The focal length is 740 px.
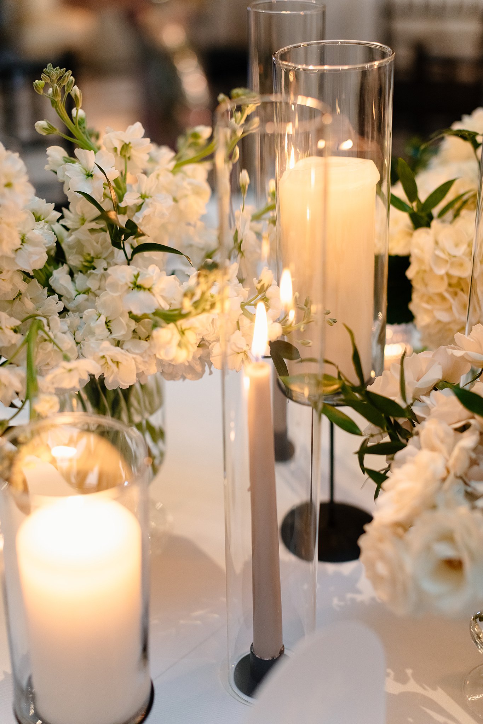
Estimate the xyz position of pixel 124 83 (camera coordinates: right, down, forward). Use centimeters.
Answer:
(-66, -156, 414)

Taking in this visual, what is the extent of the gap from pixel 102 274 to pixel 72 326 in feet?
0.18

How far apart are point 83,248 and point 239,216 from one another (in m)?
0.18

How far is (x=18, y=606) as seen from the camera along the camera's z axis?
53 centimetres

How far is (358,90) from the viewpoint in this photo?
69cm

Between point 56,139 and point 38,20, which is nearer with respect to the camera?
point 56,139

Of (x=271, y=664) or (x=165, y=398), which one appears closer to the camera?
(x=271, y=664)

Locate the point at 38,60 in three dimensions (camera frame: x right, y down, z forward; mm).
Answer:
(-945, -1403, 3445)

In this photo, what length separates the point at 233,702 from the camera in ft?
1.92

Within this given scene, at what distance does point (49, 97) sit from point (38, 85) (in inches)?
0.5

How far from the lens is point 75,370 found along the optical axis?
54 cm

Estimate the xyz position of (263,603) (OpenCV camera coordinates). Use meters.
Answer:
(0.02, 0.18, 0.57)

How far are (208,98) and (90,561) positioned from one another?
3.55 meters

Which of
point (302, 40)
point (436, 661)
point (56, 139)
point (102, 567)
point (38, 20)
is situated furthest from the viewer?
point (38, 20)

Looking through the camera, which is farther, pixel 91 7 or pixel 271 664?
pixel 91 7

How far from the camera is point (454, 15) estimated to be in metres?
3.55

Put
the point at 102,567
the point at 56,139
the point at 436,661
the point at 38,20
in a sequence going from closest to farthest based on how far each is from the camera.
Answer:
the point at 102,567
the point at 436,661
the point at 56,139
the point at 38,20

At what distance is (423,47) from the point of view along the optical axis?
10.8ft

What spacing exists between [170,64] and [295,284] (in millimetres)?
3587

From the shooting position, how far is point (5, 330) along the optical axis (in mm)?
577

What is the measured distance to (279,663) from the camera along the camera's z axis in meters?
0.57

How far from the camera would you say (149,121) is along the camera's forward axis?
12.4 feet

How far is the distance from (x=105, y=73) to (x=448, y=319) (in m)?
3.74
